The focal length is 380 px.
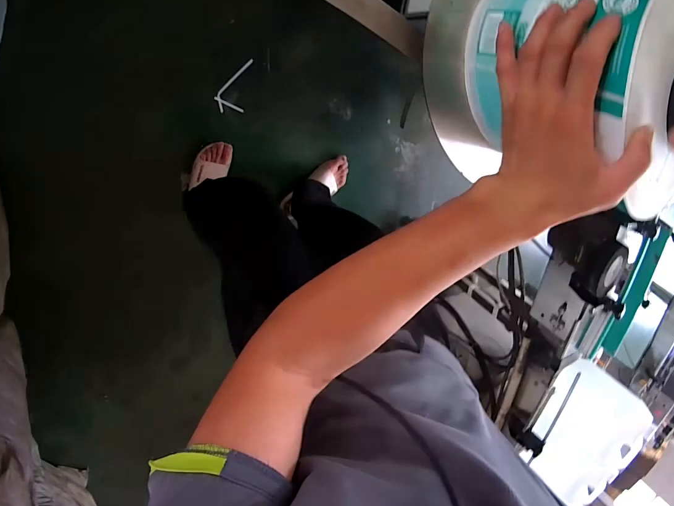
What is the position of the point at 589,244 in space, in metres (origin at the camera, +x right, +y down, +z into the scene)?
(0.563, -0.029, 0.717)

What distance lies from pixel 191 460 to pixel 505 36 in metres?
0.383

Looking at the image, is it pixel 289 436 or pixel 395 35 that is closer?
pixel 289 436

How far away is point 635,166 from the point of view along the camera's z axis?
19.4 centimetres

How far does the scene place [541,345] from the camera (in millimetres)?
1005

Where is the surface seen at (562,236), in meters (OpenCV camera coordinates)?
(0.533, -0.049, 0.794)

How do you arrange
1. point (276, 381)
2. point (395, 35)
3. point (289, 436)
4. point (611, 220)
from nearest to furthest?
1. point (289, 436)
2. point (276, 381)
3. point (395, 35)
4. point (611, 220)

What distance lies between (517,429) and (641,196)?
110.0 cm

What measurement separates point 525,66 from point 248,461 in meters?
0.328

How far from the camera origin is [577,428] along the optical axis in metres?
0.910

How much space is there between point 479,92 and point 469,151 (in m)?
0.070

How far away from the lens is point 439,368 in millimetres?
419

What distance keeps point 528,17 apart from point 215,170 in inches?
41.65

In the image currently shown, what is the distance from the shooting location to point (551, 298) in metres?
0.946

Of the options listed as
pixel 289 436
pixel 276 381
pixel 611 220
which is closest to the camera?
pixel 289 436

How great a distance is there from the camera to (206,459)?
0.201 meters

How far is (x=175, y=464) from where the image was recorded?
0.207m

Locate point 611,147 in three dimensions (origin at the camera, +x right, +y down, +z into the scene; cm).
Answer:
(18.9, -8.1, 20.9)

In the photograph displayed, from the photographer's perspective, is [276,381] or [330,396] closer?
[276,381]

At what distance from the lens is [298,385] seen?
0.922ft

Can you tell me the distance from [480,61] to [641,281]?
87.5 centimetres

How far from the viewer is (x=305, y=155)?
127.2cm
